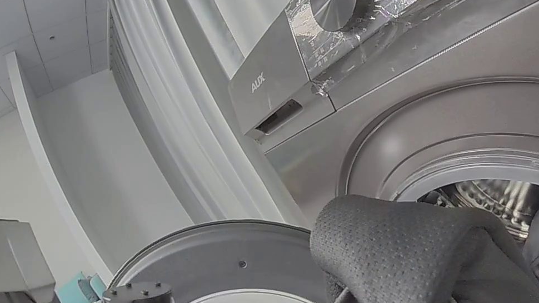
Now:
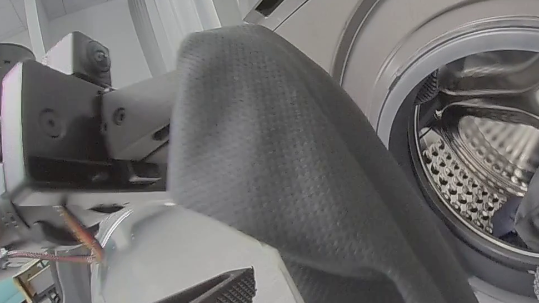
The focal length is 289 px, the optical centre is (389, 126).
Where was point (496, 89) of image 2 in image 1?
hidden
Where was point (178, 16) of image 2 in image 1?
[171, 93]
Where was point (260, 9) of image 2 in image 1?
[260, 128]
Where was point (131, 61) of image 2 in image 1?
[125, 133]
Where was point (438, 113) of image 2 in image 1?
hidden
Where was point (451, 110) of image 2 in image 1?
hidden
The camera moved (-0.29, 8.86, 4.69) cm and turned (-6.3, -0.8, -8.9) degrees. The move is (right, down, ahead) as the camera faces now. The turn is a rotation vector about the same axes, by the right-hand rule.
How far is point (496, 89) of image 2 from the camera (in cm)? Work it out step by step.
Match in image 1: hidden, so can't triangulate
Depth by eye ≈ 53.0 cm
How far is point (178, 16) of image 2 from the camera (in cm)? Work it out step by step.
Match in image 1: (171, 93)
Lens distortion: too large to triangulate
Depth by eye ≈ 165.8 cm
